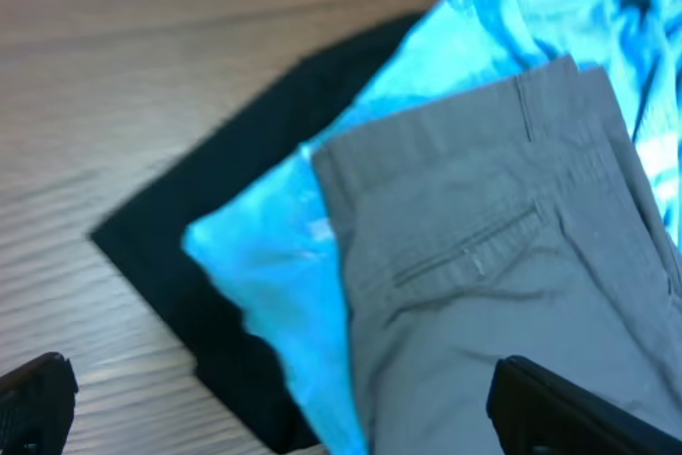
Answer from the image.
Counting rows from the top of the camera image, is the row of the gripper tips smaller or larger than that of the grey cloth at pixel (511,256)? Larger.
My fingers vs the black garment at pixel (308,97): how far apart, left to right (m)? Right by 0.017 metres.
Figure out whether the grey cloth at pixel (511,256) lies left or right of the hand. Right.
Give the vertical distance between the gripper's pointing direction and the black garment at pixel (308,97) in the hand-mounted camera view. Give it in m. Up by 0.015 metres.
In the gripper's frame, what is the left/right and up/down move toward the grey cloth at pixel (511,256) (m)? Right by 0.157 metres / down by 0.085 metres.
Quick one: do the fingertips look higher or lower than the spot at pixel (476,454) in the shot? Higher.
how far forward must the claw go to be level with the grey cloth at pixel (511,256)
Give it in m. 0.201 metres.
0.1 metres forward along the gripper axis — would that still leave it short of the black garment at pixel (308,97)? Yes.
